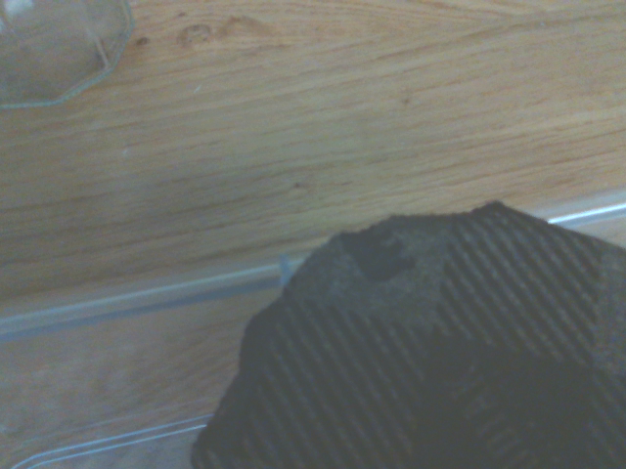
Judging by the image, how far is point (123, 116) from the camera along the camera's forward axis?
0.194m

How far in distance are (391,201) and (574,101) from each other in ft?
0.246

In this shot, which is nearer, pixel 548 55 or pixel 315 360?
pixel 315 360

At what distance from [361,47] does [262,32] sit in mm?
35

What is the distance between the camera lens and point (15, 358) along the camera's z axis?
163mm

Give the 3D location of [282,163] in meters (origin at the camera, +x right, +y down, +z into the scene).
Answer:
(-0.010, -0.023, 0.190)

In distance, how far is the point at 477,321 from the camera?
0.297 ft

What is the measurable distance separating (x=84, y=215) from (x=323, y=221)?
0.072 m

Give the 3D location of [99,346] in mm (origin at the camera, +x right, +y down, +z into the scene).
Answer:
(-59, 31, 165)

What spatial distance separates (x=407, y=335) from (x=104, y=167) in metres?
0.131

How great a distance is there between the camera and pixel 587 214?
187 mm

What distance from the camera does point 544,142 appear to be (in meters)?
0.196

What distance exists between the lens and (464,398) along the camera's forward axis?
3.40 inches

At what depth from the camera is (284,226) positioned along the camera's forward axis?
7.14 inches

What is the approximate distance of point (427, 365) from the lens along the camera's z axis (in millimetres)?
88

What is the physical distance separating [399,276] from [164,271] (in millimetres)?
99

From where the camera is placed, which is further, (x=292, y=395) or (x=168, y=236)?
(x=168, y=236)

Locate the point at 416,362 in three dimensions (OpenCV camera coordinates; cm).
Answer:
(1.5, 1.9, 8.8)

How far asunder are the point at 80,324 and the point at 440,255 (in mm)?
114

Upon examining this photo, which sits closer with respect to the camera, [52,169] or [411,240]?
[411,240]

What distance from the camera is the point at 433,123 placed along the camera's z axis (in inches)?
7.77
